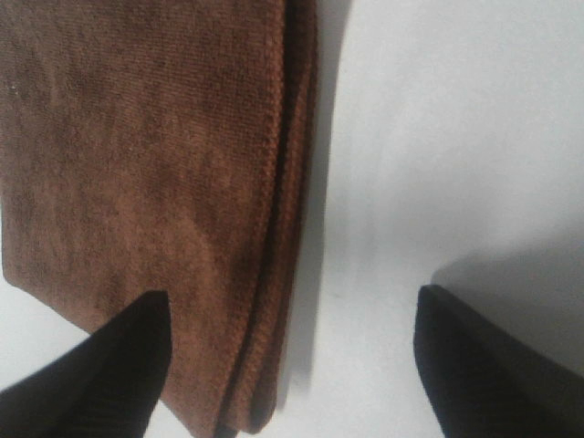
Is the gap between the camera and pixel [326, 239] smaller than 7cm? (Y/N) N
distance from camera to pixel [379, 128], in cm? 12.6cm
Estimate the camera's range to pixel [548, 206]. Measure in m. 0.108m
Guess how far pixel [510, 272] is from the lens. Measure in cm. 11.4cm
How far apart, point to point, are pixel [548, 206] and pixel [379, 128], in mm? 46mm
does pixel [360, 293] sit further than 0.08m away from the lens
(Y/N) Y
